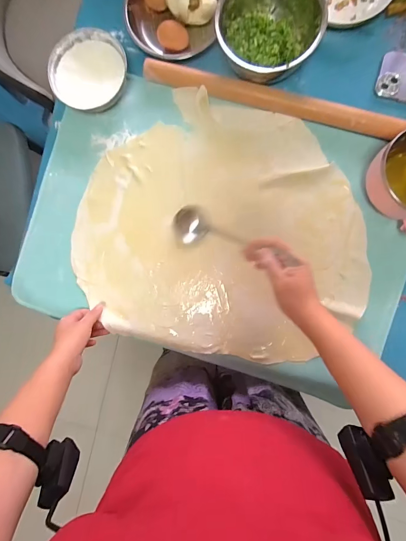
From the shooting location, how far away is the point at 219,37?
1.635 feet

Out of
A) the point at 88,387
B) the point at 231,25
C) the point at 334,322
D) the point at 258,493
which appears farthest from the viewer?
the point at 88,387

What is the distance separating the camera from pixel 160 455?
0.349 metres

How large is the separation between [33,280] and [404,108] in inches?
29.24

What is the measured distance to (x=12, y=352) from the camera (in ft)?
5.254

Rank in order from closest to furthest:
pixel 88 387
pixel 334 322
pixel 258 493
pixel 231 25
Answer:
pixel 258 493 < pixel 334 322 < pixel 231 25 < pixel 88 387

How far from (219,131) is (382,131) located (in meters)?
0.275

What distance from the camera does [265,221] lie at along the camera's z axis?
548 mm

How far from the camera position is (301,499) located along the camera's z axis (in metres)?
0.297

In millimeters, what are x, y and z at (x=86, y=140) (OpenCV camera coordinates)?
(-223, -249, 577)

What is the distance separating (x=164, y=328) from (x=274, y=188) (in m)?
0.325

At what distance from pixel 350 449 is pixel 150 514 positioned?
0.741ft

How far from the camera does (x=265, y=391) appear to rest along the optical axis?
0.538 metres

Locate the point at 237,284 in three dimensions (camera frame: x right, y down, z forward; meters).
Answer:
(0.064, 0.026, 0.569)

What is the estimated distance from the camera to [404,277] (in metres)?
0.526

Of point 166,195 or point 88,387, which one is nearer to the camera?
point 166,195

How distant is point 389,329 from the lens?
52.6 cm

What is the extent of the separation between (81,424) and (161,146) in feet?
3.873

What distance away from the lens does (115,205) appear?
573 millimetres

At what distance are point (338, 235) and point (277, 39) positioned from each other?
1.200 ft

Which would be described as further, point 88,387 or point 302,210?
point 88,387

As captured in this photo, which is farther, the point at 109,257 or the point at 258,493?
the point at 109,257

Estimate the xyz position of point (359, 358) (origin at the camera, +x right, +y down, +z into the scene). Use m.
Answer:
(0.171, 0.096, 0.331)
